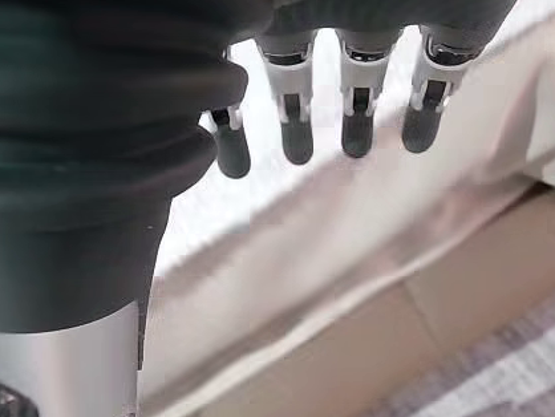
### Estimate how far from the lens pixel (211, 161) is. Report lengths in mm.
74 millimeters

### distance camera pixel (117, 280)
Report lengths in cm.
6.5 centimeters

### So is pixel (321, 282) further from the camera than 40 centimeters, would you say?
no

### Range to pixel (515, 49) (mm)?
270 millimeters

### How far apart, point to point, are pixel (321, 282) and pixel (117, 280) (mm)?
276 millimeters

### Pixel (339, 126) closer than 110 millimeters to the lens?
no

